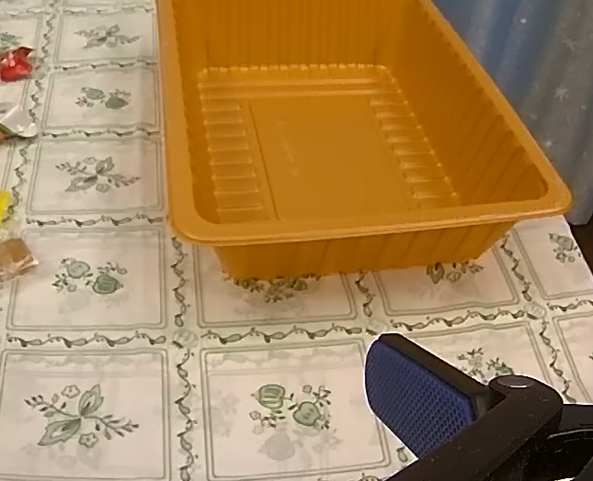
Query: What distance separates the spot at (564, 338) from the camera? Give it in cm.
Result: 37.5
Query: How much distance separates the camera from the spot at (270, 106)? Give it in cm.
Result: 49.6
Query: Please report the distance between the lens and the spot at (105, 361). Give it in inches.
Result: 13.1
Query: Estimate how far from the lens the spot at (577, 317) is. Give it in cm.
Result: 38.6
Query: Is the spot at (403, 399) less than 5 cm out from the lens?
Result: No.
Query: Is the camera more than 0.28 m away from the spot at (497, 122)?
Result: Yes.
